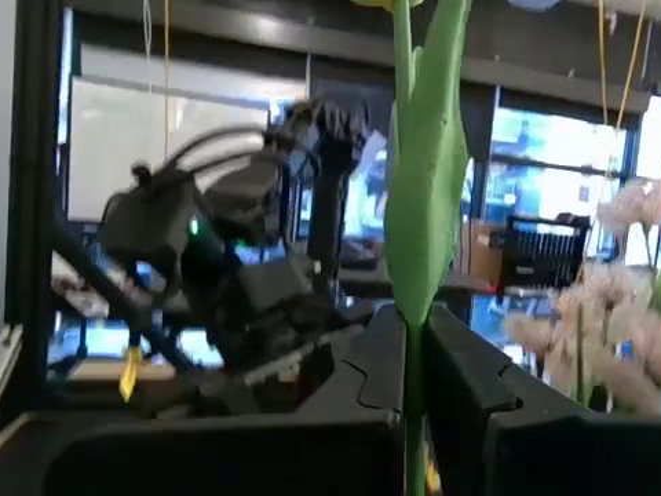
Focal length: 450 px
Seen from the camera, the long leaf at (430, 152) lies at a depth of 3.7 in.
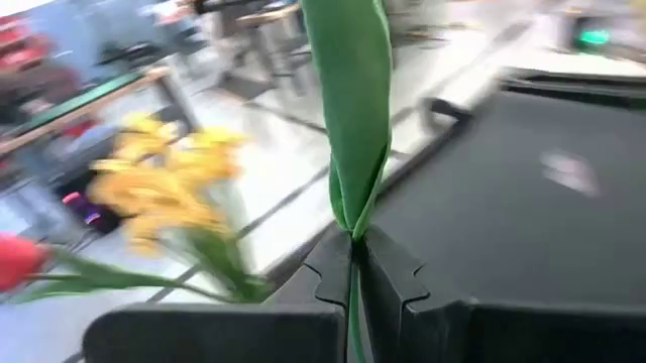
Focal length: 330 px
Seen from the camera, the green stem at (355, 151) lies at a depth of 3.8 in.
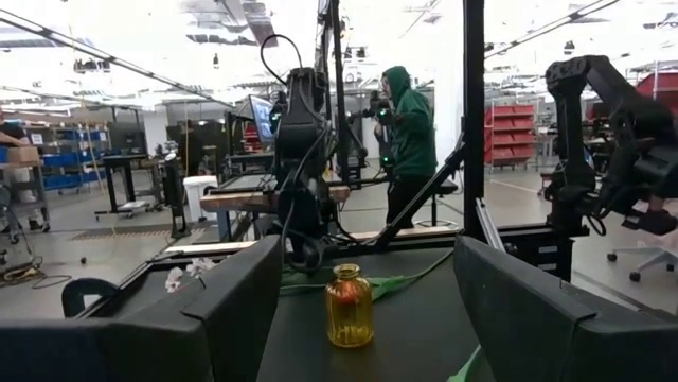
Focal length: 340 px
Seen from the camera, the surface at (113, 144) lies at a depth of 201.7 in.
